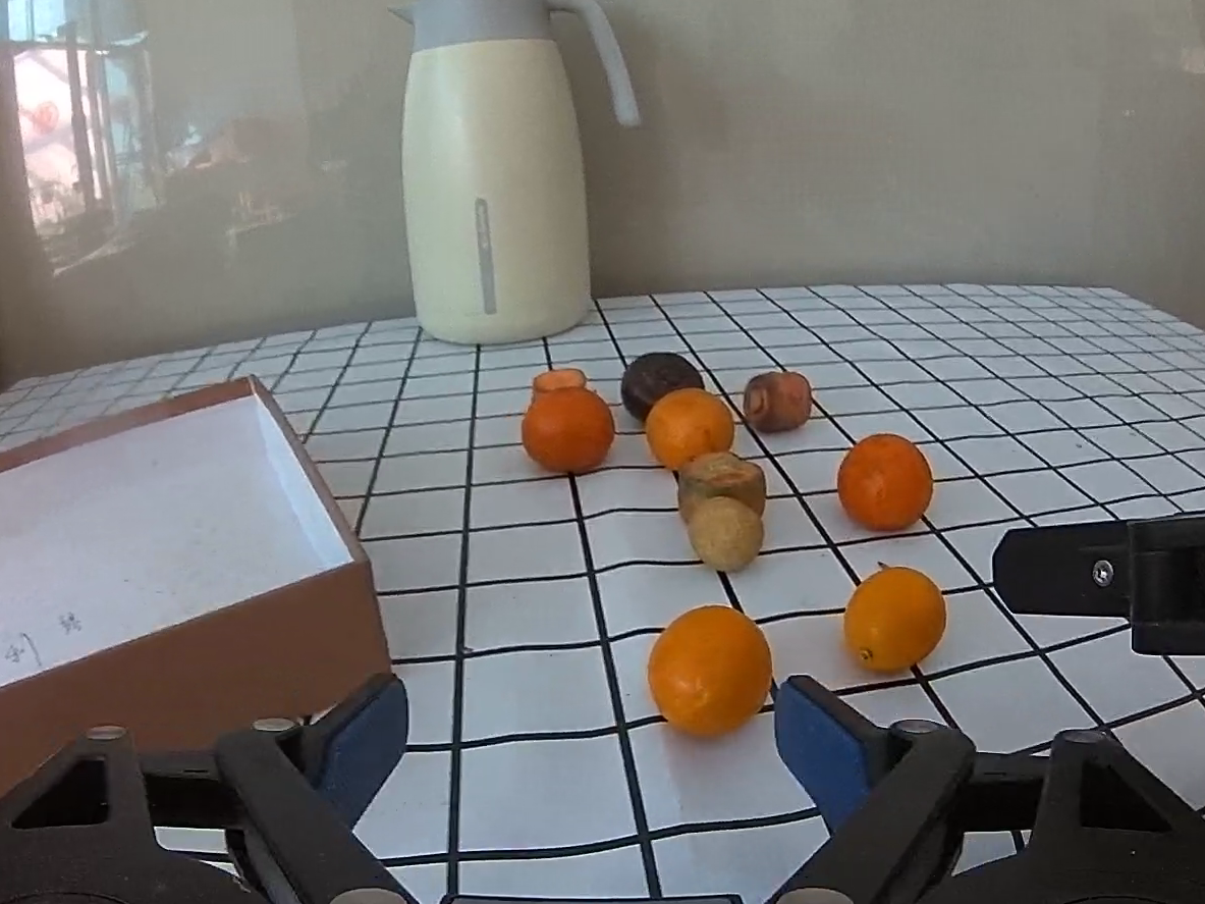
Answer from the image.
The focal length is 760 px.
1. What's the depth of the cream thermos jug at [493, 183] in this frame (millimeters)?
466 mm
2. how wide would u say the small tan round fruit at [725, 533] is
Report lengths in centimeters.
2.6 cm
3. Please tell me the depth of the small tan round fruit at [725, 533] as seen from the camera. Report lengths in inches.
10.3 in
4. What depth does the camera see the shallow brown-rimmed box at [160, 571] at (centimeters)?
28.0 cm
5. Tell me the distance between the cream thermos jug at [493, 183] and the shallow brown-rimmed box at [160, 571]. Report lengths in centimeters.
32.3 cm
